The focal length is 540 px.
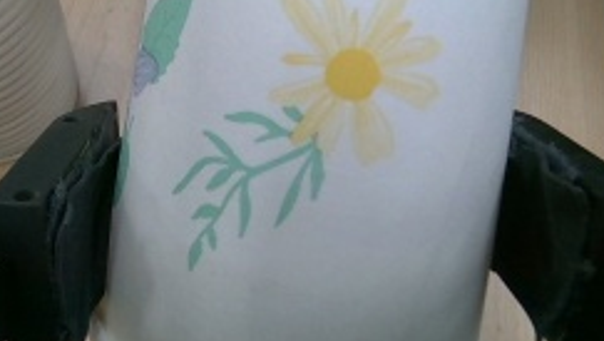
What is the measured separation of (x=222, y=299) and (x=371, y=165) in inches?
0.99

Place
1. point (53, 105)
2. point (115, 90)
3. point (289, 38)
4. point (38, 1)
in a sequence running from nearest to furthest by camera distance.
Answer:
1. point (289, 38)
2. point (38, 1)
3. point (53, 105)
4. point (115, 90)

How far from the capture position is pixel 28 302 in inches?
2.69

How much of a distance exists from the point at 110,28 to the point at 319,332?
21.2 centimetres

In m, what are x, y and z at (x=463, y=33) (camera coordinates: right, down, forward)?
(0.019, -0.016, 0.065)

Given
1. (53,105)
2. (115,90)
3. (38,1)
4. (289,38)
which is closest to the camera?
(289,38)

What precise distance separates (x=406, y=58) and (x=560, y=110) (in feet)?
0.814

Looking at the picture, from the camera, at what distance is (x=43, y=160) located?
0.073m

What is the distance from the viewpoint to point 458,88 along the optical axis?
0.066 m

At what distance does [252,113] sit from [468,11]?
28 mm

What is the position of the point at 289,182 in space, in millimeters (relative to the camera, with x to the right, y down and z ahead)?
(-2, 1, 63)

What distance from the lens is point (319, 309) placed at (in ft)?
0.222

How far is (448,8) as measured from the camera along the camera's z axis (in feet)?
0.208

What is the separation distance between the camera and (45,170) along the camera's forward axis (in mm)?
70

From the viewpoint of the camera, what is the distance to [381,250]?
67mm

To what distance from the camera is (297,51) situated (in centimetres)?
6.0

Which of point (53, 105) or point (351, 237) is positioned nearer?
point (351, 237)

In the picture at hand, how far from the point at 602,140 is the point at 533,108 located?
0.120 ft

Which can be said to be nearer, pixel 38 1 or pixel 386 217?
pixel 386 217

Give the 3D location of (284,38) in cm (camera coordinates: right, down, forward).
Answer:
(-0.2, -1.5, 6.0)

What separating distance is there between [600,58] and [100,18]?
0.845ft

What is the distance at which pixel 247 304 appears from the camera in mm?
68
